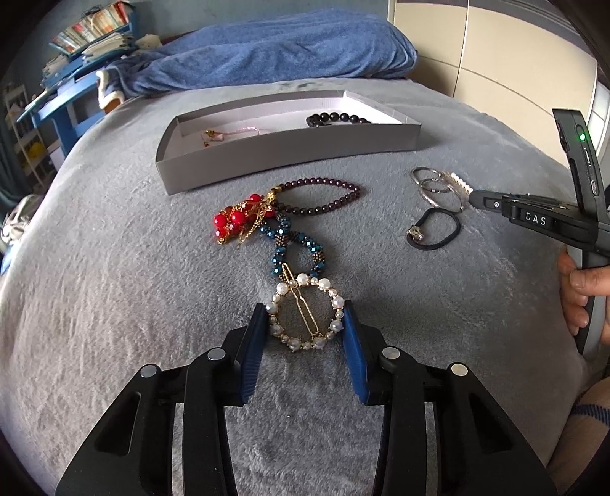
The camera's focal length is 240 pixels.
In terms of distance from the camera, does the grey box seen at column 290, row 153 exceed the round pearl hair clip seen at column 305, row 314?
A: Yes
B: No
Answer: A
Tell me: point column 107, row 294 or the blue towel seen at column 275, row 53, which is nearer the camera?
A: the blue towel seen at column 275, row 53
B: point column 107, row 294
Answer: B
is point column 417, row 416 further away than 0.11 meters from cam
A: Yes
B: No
Answer: B
i need the depth for point column 461, row 109
A: 0.37 meters
B: 0.53 meters
Answer: B
Estimate the distance between the camera and point column 140, row 178.
A: 0.89 meters
B: 0.35 meters
C: 0.56 meters
D: 0.22 meters
Answer: D
Checking: how far is point column 157, row 234 from my camera right now?
A: 0.16 meters
B: 0.11 meters
Answer: A
